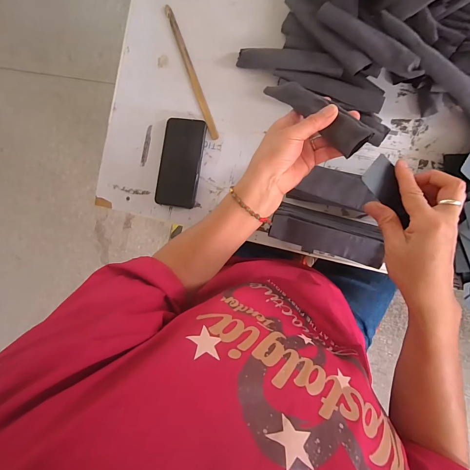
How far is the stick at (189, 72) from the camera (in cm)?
51.8
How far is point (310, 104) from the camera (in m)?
0.342
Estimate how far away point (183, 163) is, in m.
0.517
